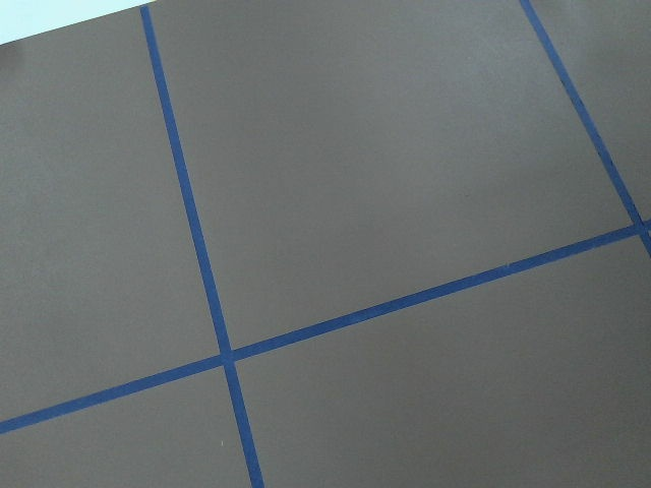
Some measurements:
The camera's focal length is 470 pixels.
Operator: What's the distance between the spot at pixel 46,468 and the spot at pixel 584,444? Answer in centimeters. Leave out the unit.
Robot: 45.0
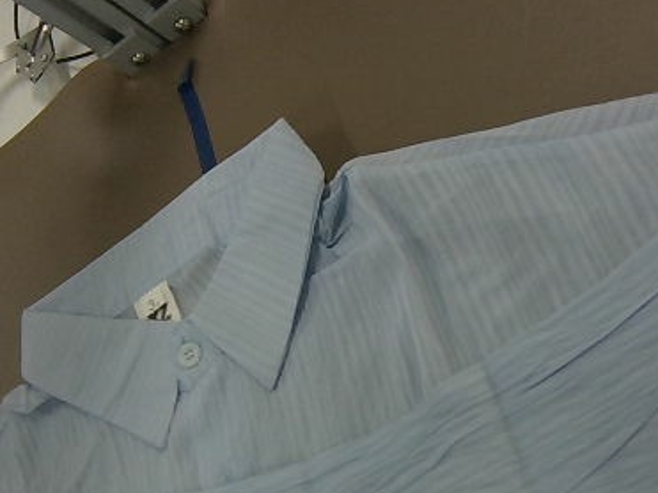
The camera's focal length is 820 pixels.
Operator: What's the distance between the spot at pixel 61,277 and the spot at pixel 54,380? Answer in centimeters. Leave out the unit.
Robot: 6.2
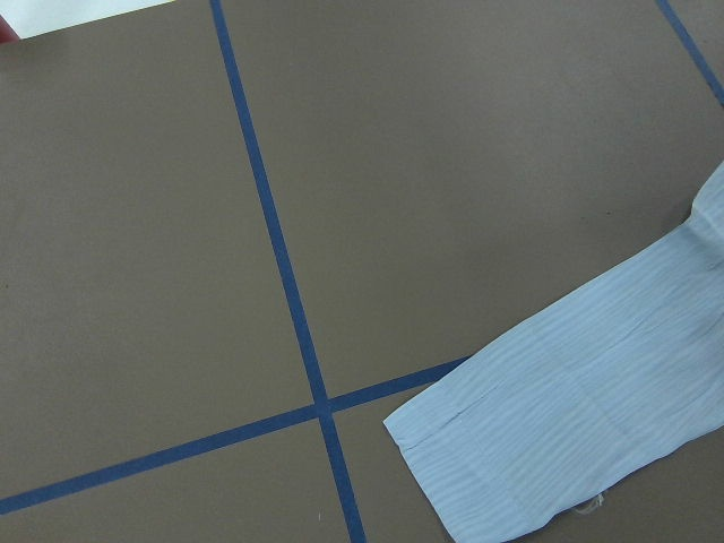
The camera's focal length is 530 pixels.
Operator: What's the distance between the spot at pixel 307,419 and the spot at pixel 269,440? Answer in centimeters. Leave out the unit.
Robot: 2.9
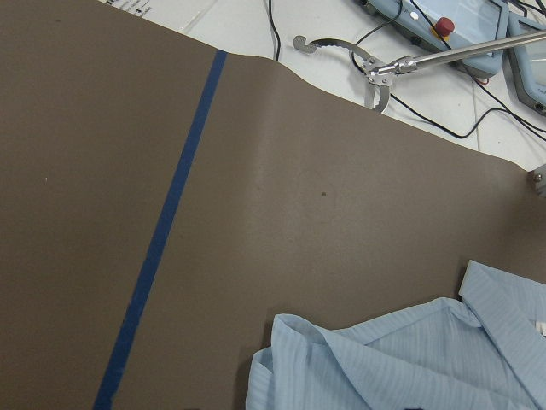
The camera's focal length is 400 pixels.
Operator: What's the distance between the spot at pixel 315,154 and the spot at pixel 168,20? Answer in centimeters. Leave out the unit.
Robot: 29.0
